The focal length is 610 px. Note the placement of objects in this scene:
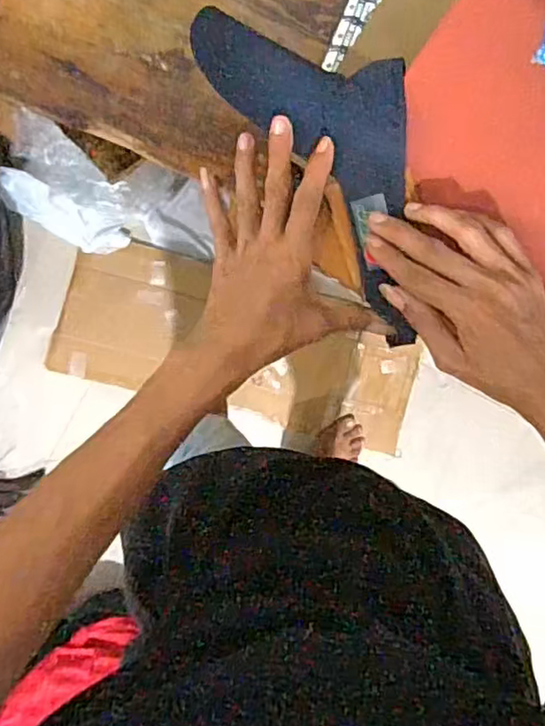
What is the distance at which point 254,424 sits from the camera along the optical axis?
1336 mm

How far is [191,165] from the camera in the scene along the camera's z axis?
59.7 centimetres

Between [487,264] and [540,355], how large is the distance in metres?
0.065

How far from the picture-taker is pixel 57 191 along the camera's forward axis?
114.7 centimetres

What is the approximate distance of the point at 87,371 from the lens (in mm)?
1302

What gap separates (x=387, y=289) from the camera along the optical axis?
40.3cm

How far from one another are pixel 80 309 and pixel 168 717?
0.995 meters

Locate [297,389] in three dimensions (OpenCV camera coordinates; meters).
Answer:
(0.057, 0.048, 1.335)

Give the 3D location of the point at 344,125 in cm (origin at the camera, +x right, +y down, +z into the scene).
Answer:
(5.3, -17.3, 42.2)

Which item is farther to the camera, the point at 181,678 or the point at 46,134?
the point at 46,134

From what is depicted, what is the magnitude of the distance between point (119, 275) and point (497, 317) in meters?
1.010

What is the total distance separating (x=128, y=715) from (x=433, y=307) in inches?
11.76

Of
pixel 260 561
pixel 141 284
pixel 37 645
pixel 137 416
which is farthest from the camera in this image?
pixel 141 284

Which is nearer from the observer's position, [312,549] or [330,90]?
[330,90]

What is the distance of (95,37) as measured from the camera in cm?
57.3

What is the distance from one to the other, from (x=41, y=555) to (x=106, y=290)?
97.3 centimetres

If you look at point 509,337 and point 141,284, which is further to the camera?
point 141,284

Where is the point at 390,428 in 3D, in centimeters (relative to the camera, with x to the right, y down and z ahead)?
(26.6, 13.6, 139.2)

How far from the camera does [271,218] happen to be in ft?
1.396

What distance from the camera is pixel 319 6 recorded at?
58.3cm

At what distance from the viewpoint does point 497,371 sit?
1.269ft

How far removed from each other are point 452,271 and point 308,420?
0.992 m

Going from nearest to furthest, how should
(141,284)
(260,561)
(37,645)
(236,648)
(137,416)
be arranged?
(37,645), (137,416), (236,648), (260,561), (141,284)
